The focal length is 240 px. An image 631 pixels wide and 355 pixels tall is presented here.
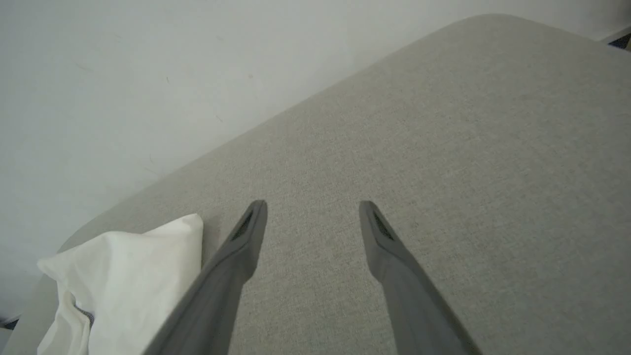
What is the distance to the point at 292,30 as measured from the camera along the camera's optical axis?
48.6 centimetres

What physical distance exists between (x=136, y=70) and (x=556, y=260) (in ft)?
2.20

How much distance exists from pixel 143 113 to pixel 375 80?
20.55 inches

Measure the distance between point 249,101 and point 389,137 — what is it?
1.353 feet

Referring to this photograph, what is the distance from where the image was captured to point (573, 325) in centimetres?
12.3

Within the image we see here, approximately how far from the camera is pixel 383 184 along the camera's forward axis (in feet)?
0.75

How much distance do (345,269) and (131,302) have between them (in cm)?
21.7

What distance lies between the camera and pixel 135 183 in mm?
684

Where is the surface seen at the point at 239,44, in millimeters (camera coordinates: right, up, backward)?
(-151, 267, -487)

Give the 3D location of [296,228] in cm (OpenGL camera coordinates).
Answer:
(-1.8, -5.2, -24.2)

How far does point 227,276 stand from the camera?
7.1cm

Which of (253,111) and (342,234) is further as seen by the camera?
(253,111)

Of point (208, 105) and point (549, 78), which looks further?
point (208, 105)

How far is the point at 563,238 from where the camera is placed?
147 mm

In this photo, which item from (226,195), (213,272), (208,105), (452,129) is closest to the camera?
(213,272)

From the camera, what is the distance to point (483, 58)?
283 mm

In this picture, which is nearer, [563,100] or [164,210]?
[563,100]

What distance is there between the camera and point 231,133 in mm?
623

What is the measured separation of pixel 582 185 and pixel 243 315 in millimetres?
279

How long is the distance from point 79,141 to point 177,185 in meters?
0.37

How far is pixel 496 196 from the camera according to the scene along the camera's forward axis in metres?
0.18

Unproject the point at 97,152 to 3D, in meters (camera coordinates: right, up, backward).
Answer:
(-0.548, 0.061, -0.596)

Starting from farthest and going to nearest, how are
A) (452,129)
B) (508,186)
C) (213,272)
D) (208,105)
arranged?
1. (208,105)
2. (452,129)
3. (508,186)
4. (213,272)
